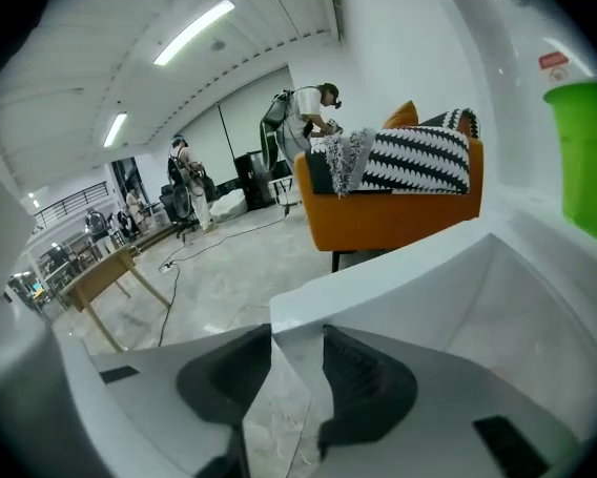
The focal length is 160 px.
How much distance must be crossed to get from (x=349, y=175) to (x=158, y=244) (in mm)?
4081

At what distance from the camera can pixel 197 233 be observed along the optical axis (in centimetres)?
251.5

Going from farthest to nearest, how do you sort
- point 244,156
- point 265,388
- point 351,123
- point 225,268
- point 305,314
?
point 244,156, point 351,123, point 225,268, point 265,388, point 305,314

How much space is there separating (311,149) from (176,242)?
2.958m

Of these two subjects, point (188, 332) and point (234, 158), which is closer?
point (188, 332)

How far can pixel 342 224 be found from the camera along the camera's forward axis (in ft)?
1.850

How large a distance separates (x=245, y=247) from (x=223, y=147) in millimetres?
3245

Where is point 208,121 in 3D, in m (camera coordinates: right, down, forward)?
(-2.152, -2.877, 3.082)

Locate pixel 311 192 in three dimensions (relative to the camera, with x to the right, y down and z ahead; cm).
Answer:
(4.5, -16.2, 54.3)

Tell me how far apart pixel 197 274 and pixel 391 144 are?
139.1cm

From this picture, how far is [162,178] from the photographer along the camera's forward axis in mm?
3487

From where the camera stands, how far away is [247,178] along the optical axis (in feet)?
9.653

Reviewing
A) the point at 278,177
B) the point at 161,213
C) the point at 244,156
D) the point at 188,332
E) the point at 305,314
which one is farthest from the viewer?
the point at 161,213

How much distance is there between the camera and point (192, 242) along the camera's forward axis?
2.061 meters

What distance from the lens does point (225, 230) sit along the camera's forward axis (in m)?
2.132

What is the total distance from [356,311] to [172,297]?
4.055ft

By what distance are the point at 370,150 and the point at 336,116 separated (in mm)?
2583

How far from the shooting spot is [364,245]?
0.587 metres

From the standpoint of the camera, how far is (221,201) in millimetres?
2949

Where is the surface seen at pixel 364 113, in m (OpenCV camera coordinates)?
(1.010, -1.964, 2.037)

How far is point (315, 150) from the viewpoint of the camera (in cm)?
48.0

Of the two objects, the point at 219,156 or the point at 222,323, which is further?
the point at 219,156

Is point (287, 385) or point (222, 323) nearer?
point (287, 385)
